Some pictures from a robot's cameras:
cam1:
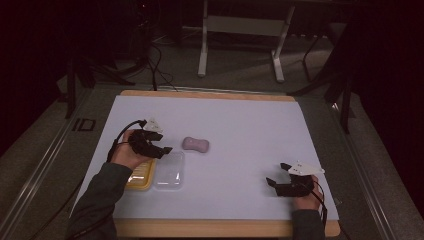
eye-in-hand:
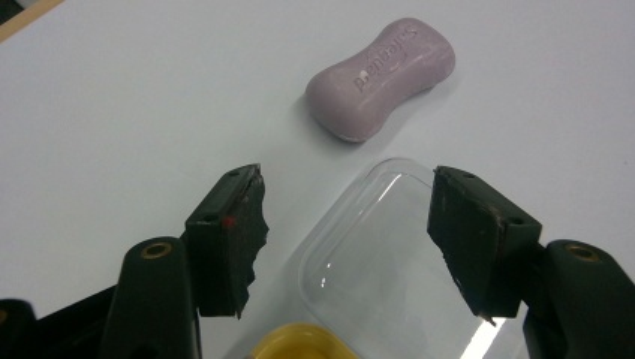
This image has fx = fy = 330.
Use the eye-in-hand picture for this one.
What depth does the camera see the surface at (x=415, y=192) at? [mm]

186 mm

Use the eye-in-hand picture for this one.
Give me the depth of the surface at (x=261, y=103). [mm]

214 mm

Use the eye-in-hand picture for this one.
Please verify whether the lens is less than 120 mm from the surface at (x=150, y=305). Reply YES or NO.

YES

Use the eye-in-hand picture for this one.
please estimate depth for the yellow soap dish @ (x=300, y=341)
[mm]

129 mm

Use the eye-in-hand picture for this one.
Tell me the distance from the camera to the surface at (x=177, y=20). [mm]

247 mm

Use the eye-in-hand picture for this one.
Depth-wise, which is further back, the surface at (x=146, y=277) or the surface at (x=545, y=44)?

the surface at (x=545, y=44)

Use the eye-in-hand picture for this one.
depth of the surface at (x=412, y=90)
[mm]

194 mm

